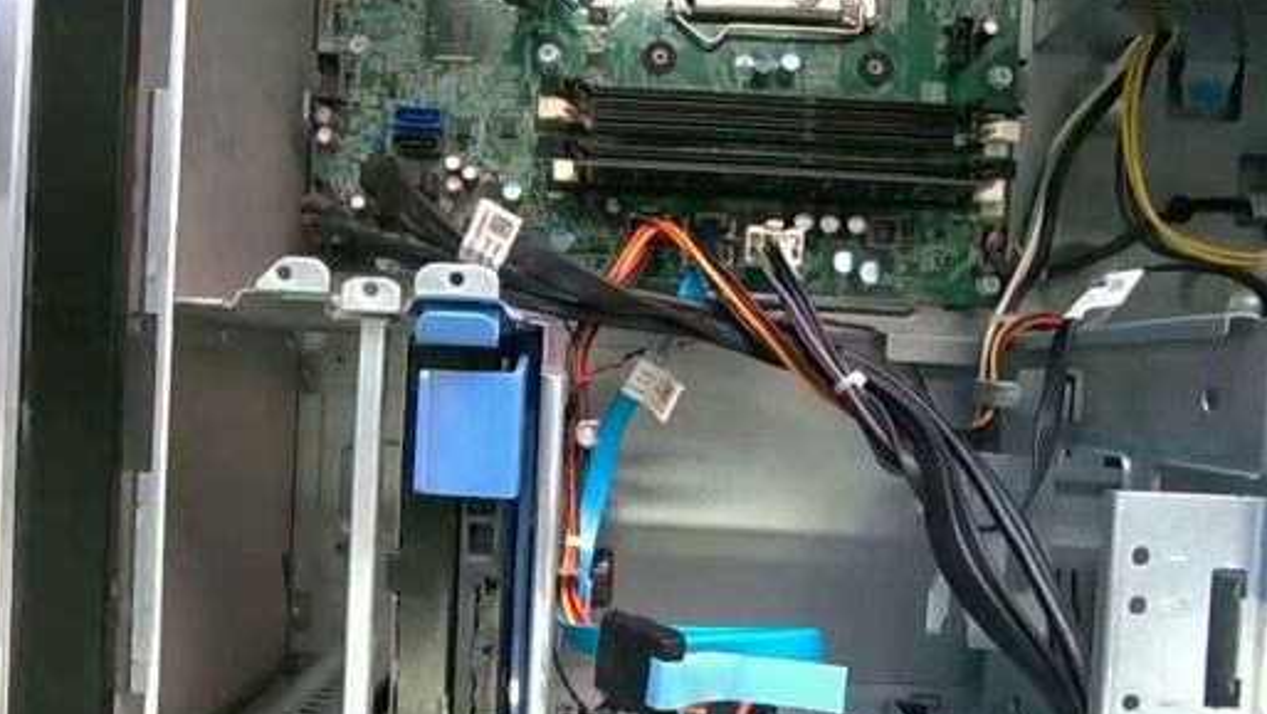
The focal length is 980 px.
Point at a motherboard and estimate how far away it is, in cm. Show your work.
Location: (727, 18)
Edges: (319, 30), (1018, 55)
Span in pixels = √((1018 - 319)² + (55 - 30)²) = 699 px
Actual span ≈ 24.4 cm
Distance = focal length · actual span / span in pixels = 980 · 24.4 / 699 = 34.2 cm
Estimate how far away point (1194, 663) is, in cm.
19.7
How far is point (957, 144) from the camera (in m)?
0.335
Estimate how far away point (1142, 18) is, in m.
0.315
